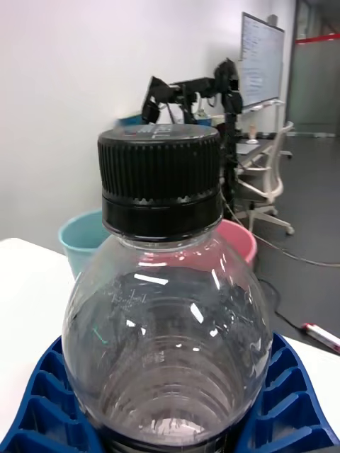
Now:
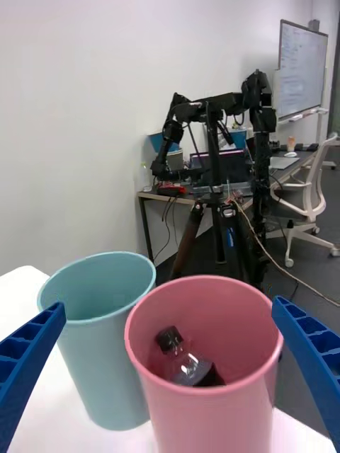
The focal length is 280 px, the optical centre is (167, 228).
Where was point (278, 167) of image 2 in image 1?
[241, 152]
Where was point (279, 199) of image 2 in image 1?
[242, 183]
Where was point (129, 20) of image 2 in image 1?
[100, 1]
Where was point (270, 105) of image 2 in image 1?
[238, 90]
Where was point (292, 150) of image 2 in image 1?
[254, 138]
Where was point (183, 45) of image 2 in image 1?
[151, 31]
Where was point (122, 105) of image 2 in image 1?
[93, 88]
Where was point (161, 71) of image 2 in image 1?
[131, 56]
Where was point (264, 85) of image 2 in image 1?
[233, 72]
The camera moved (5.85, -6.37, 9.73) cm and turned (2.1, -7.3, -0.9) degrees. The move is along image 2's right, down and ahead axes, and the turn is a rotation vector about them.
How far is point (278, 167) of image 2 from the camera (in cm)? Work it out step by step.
Same point in image 1: (241, 152)
Lens distortion: small
Corrected for the turn = (241, 152) rotated by (-2.1, 7.3, 0.9) degrees = (281, 161)
Disparity in y = 161 − 167 = -6 px, too small to triangulate
Depth ≈ 208.5 cm
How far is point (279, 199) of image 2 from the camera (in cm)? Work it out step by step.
Same point in image 1: (242, 183)
Lens distortion: small
Corrected for the turn = (242, 183) rotated by (-2.1, 7.3, 0.9) degrees = (282, 193)
Disparity in y = 193 − 199 = -6 px, too small to triangulate
Depth ≈ 212.3 cm
